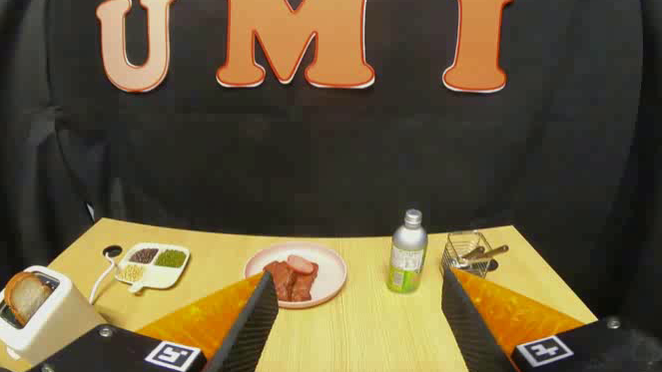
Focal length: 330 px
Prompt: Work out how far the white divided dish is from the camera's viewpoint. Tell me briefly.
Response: Roughly 62.8 centimeters.

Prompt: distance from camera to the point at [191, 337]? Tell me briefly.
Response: Looks like 9.2 centimeters.

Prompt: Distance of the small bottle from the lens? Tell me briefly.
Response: 54.2 centimeters from the camera.

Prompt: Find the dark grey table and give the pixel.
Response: I don't see the dark grey table anywhere in the frame.

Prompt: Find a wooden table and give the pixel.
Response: [370, 344]

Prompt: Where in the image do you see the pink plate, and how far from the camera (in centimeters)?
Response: [323, 283], 63.6 centimeters

